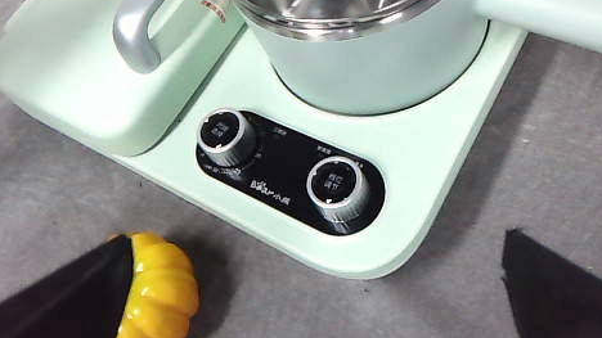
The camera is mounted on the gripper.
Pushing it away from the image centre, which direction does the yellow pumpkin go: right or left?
Left.

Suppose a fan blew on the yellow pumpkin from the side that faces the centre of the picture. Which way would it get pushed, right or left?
Left.

